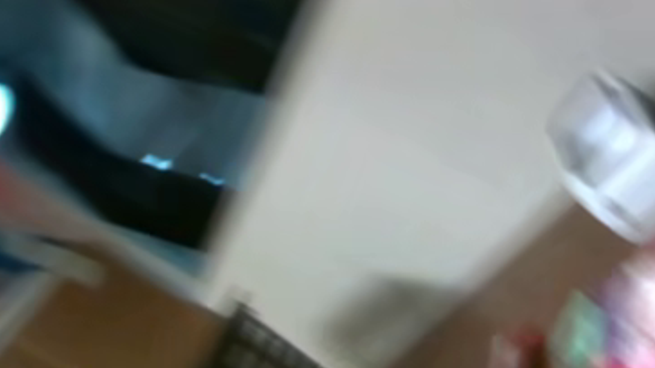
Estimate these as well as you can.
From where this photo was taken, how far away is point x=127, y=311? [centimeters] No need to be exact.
About 134 cm.
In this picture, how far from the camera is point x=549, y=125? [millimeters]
About 640 mm.
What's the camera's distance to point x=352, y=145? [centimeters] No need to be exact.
About 77 cm.
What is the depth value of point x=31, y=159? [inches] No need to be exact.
About 45 in.
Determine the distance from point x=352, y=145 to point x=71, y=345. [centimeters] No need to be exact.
About 86 cm.
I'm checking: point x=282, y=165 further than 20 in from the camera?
Yes.
